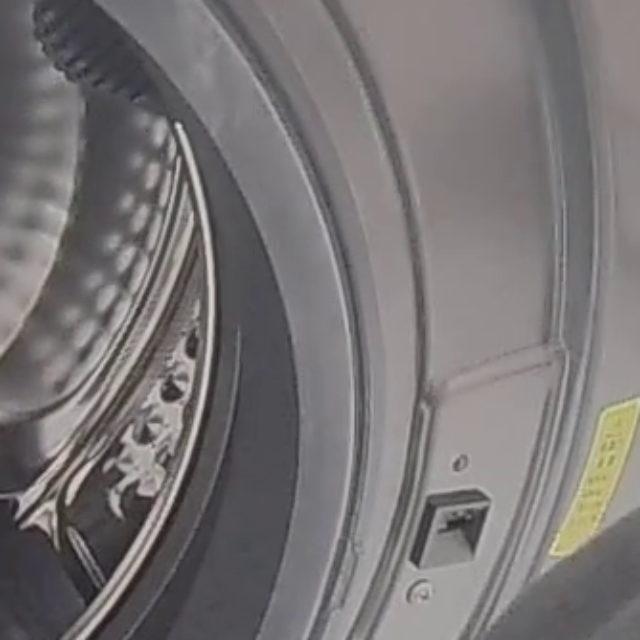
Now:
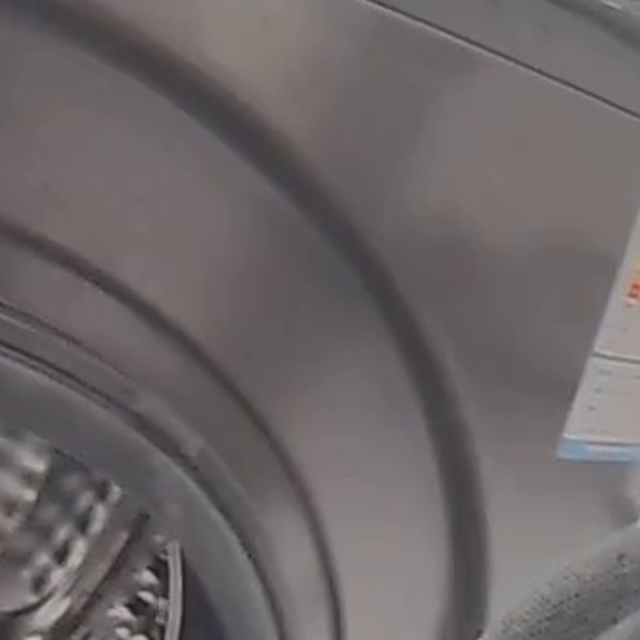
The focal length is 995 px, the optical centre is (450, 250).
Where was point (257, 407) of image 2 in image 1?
out of view
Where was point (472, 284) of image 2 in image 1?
out of view
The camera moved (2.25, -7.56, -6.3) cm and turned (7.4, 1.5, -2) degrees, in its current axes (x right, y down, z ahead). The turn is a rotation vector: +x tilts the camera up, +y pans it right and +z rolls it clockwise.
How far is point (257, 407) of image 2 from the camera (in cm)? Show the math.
Same point in image 1: out of view, so can't triangulate
Depth by eye ≈ 25.6 cm
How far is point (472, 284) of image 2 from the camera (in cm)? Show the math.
Same point in image 1: out of view, so can't triangulate
Depth by eye ≈ 28.1 cm
